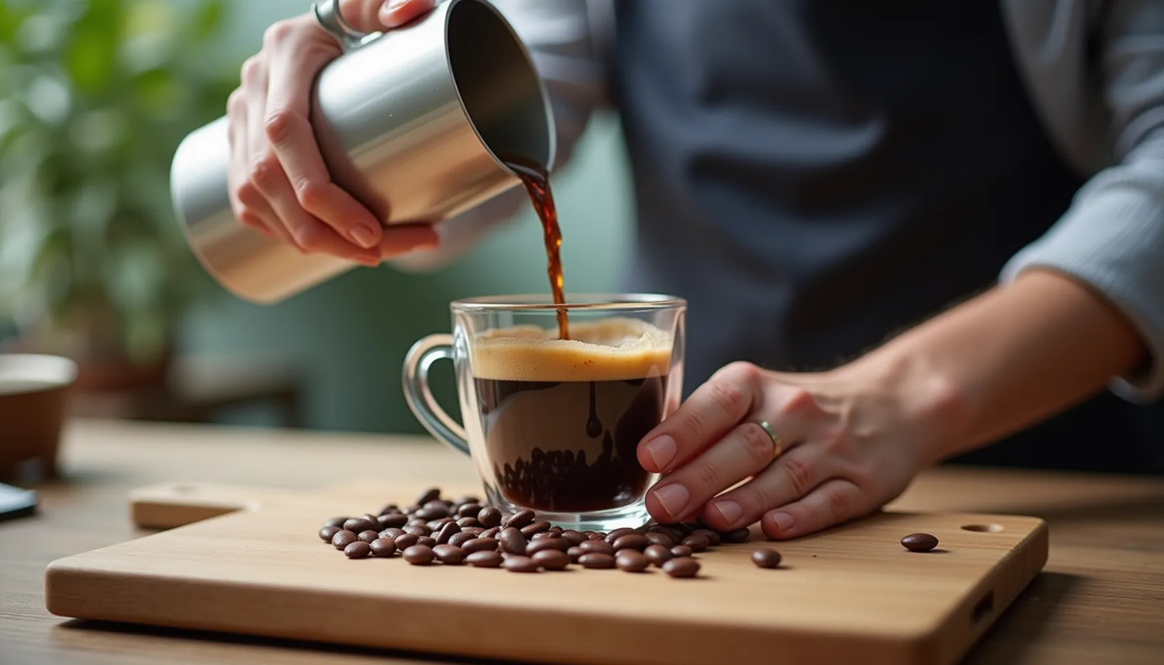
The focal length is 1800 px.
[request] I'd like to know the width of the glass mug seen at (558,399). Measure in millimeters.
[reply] 110 millimeters
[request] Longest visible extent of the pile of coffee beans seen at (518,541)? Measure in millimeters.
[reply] 174 millimeters
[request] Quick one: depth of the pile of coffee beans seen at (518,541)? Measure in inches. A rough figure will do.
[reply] 27 inches
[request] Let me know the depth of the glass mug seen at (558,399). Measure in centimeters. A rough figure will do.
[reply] 72 centimeters
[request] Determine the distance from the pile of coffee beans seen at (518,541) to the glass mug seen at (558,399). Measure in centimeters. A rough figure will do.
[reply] 7 centimeters
